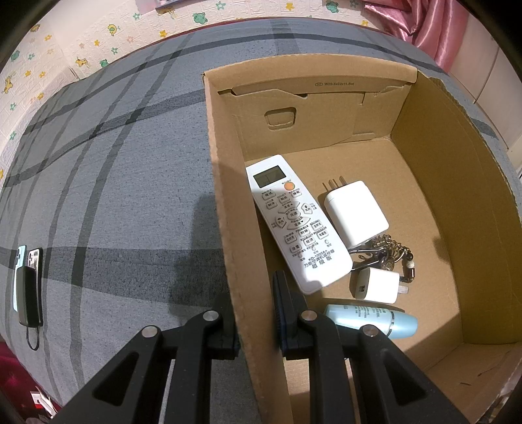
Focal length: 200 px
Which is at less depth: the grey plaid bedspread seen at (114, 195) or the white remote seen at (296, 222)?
white remote

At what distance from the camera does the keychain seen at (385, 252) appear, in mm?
156

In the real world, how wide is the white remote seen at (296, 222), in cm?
4.7

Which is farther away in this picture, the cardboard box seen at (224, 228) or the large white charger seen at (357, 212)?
large white charger

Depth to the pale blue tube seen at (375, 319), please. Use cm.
12.2

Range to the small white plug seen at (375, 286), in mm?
130

